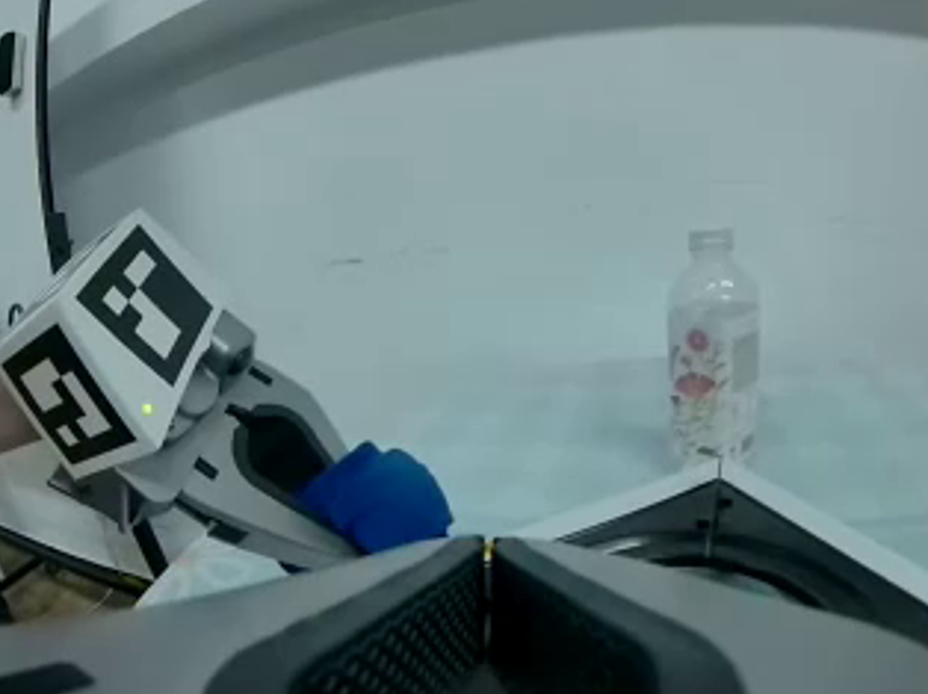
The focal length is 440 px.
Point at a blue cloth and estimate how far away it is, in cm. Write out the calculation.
Position in the image: (373, 500)
Endpoints: (348, 539), (421, 466)
Apparent span = √((421 - 348)² + (539 - 466)²) = 103 px
True span ≈ 5.2 cm
Distance from the camera = focal length × true span / apparent span = 440 × 5.2 / 103 = 22.2 cm
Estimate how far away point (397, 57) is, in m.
0.718
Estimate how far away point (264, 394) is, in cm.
22.5
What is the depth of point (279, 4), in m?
0.667
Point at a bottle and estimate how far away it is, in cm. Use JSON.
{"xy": [716, 299], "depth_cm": 35.2}
